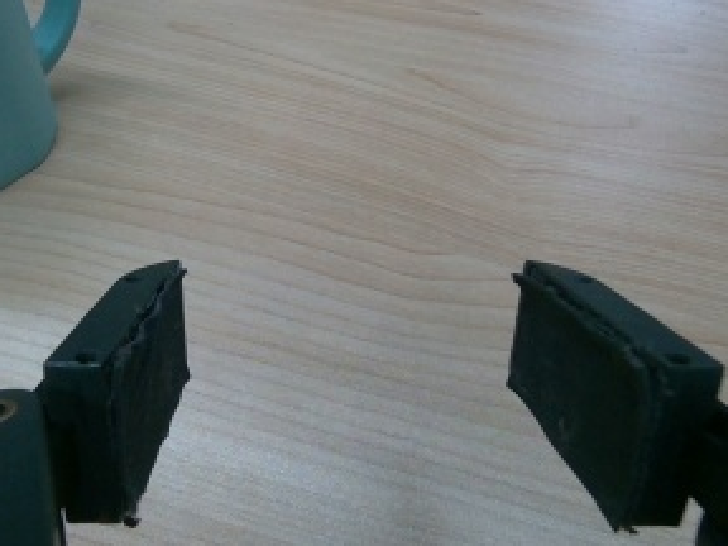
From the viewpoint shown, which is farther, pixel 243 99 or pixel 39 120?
pixel 243 99

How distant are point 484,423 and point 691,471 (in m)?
0.085

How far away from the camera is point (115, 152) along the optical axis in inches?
7.95

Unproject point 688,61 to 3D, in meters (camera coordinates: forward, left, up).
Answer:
(0.268, -0.148, 0.097)

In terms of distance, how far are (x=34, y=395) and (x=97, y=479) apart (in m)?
0.013

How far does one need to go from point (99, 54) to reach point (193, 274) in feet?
0.433

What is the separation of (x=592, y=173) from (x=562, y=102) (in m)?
0.041

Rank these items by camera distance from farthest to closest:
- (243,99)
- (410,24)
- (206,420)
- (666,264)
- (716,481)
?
(410,24) → (243,99) → (666,264) → (206,420) → (716,481)

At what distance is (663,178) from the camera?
222 millimetres

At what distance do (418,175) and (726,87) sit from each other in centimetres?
15.3

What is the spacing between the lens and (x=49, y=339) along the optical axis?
0.516ft

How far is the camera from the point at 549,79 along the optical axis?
251 millimetres

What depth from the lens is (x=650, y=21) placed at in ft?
0.934

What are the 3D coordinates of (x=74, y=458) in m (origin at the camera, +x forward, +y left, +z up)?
(0.064, 0.036, -0.023)

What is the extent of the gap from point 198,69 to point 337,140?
7.5 cm

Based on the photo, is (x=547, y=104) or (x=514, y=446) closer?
(x=514, y=446)

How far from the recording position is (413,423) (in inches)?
6.17

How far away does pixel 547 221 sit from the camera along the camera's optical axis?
20.4cm

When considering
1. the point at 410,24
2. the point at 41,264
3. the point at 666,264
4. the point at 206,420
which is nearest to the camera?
the point at 206,420

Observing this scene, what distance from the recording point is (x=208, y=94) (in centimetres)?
22.6

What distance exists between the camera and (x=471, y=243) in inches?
7.66

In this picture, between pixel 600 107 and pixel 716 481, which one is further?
pixel 600 107

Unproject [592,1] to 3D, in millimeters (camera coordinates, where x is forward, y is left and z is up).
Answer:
(291, -116, 139)
